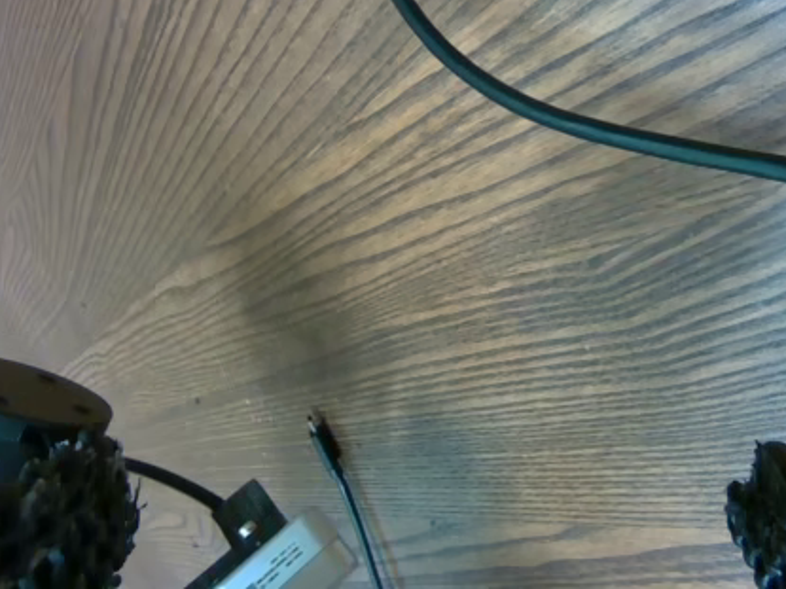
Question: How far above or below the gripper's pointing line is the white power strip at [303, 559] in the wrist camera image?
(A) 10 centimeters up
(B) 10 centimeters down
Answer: B

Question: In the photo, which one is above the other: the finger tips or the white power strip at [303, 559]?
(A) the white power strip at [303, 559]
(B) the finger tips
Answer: B

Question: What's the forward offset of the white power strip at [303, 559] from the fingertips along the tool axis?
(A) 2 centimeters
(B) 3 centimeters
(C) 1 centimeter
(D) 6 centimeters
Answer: D

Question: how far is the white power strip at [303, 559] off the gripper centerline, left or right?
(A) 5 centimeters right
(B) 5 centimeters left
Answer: B

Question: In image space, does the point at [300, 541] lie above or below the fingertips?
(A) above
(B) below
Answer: B

